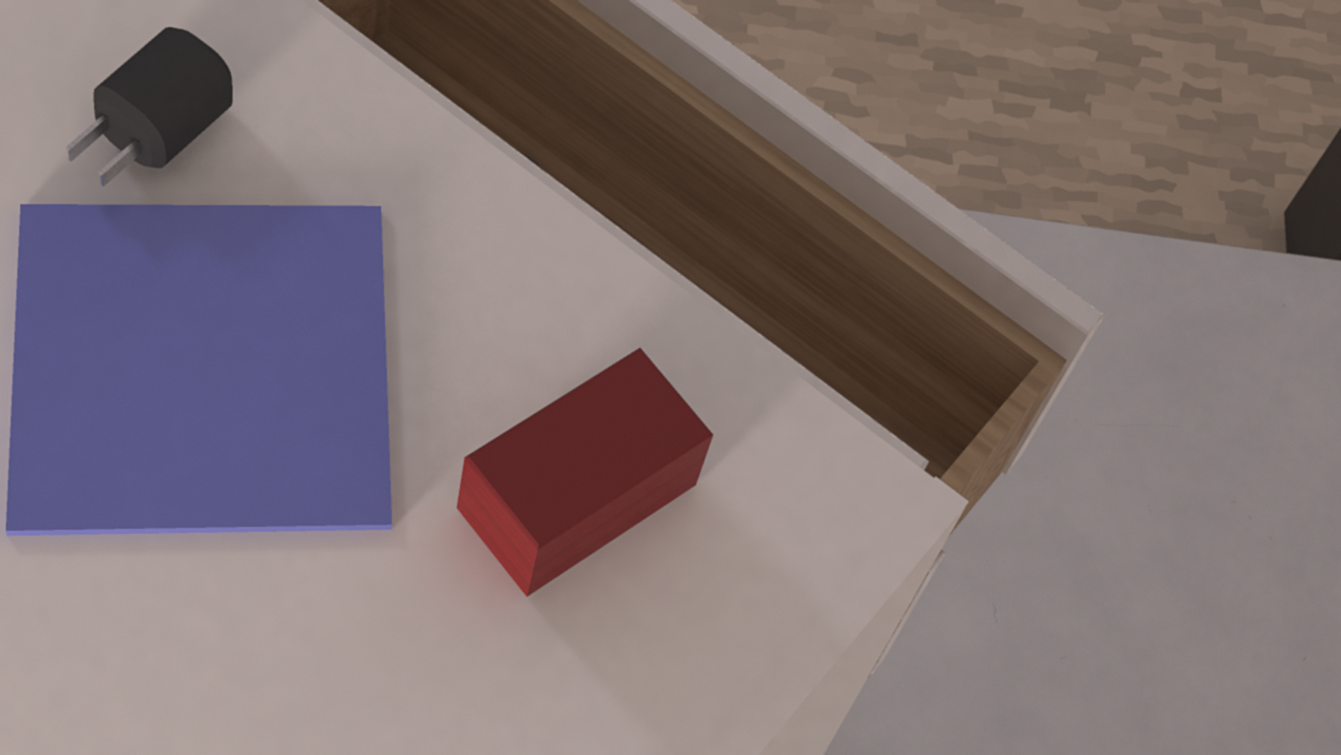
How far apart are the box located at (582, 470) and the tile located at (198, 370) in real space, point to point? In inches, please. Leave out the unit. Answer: 4.6
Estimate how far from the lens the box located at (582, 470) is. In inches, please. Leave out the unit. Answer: 26.6
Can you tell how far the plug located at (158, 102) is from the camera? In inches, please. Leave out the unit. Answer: 28.4
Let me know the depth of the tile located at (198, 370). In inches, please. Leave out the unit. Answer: 27.9
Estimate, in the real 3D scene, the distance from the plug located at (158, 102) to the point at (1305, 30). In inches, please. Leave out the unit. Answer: 77.6
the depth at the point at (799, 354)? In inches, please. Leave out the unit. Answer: 41.7
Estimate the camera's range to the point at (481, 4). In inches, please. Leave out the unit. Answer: 41.1
